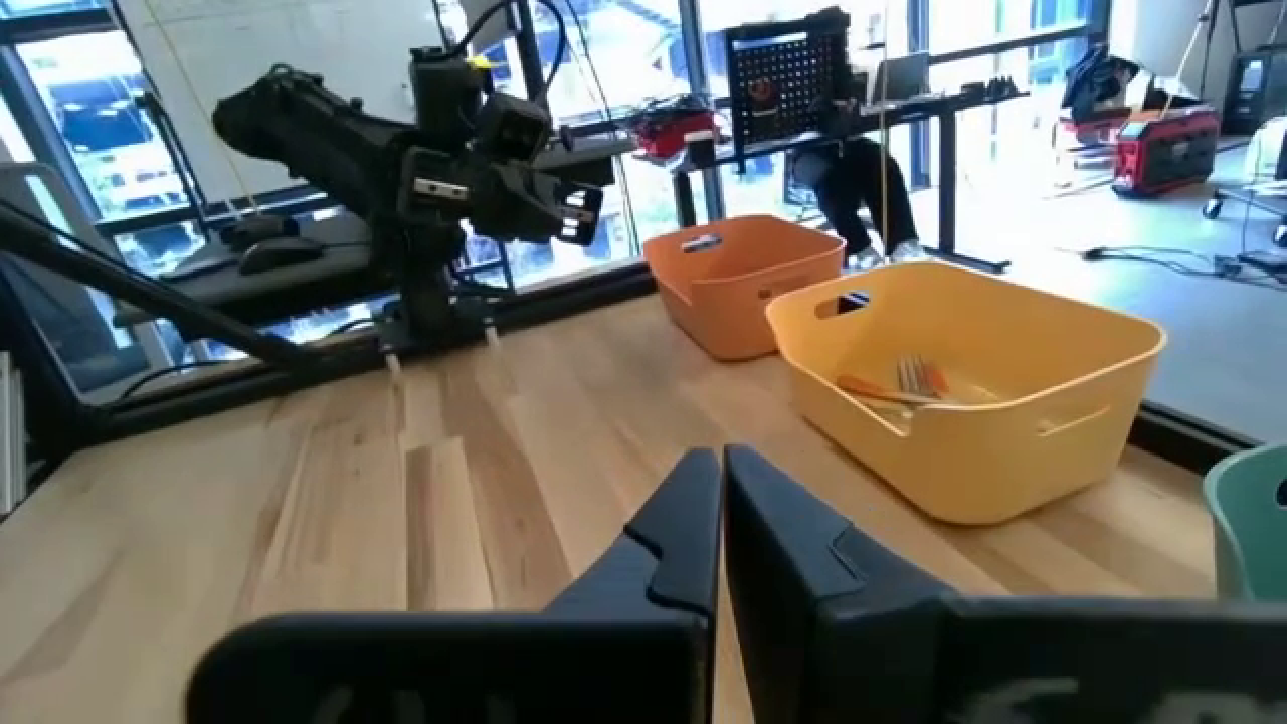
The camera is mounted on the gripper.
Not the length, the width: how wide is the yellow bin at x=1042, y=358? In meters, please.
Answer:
0.209 m
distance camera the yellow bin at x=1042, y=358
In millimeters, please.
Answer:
398 mm
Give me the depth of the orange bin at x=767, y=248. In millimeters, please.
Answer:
695 mm
